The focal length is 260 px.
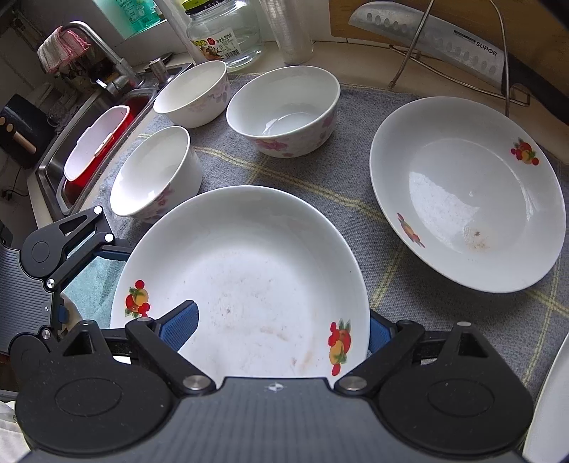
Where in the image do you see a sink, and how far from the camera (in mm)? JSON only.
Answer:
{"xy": [96, 142], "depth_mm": 509}

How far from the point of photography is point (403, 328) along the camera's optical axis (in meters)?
0.085

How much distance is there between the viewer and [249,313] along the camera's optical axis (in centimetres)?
15.7

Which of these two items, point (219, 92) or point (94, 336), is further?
point (219, 92)

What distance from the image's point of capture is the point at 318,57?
0.312 metres

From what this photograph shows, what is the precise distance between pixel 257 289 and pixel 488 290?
5.76 inches

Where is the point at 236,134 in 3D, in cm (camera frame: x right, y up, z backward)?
(-4.4, 12.5, -28.0)

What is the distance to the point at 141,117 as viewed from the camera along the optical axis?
1.328 feet

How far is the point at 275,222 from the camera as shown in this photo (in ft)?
0.509

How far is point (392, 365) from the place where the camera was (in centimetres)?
6.3

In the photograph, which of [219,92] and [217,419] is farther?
[219,92]

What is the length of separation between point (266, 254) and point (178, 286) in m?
0.066

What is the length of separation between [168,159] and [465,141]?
1.022 feet

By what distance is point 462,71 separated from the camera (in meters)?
0.222

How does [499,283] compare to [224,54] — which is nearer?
[499,283]

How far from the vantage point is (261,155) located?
0.264 metres

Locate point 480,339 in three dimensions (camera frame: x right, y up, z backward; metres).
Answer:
(0.071, -0.033, -0.067)

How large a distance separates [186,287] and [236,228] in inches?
2.08
